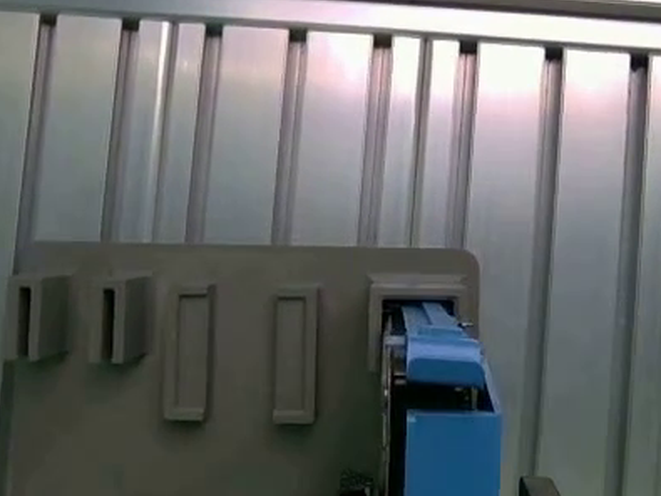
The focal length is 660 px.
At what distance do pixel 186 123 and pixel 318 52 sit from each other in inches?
2.72

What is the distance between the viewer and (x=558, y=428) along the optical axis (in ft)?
0.967

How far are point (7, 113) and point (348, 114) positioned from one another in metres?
0.159

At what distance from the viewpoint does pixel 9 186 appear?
1.045 feet

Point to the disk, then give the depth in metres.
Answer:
[445,436], 0.144 metres

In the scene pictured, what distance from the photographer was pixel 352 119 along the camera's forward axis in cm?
30.1

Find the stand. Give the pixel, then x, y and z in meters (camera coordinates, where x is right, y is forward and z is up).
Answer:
(193, 465), at (-0.060, 0.305, -0.095)

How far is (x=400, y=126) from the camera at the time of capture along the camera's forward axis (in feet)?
0.982

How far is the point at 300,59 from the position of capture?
0.308 m

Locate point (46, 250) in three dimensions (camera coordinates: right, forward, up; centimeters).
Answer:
(-12.7, 31.1, -0.1)

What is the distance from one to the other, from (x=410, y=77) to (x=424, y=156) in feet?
0.121

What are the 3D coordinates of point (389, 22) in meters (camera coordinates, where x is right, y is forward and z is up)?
(0.027, 0.297, 0.104)

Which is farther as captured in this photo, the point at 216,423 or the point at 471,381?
the point at 216,423

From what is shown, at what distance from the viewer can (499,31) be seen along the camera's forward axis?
29.2 cm

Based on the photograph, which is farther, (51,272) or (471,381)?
(51,272)

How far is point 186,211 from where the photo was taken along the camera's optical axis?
0.310 metres

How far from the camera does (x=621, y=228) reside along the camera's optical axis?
0.291m

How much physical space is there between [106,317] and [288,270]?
78mm
